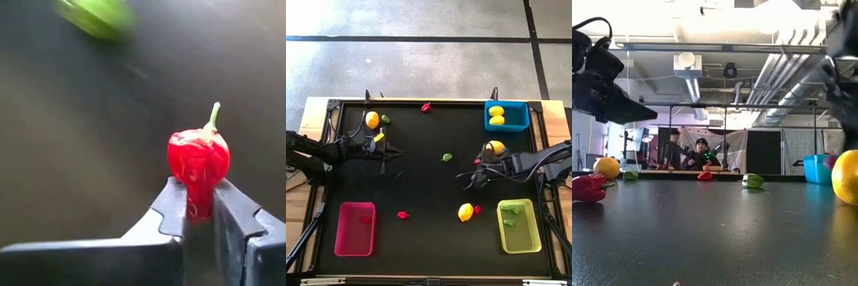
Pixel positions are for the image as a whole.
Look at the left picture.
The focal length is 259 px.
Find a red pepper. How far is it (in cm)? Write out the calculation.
Location: (198, 159)
Opposite edges: (170, 170), (229, 157)
Span in the image = sqrt((229 - 170)^2 + (170 - 157)^2) = 60 px
True span ≈ 2.4 cm
Depth = focal length * true span / span in the image = 259 * 2.4 / 60 = 10.4 cm
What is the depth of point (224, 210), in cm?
7.7
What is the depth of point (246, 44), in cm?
17.9
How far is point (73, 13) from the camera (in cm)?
16.3
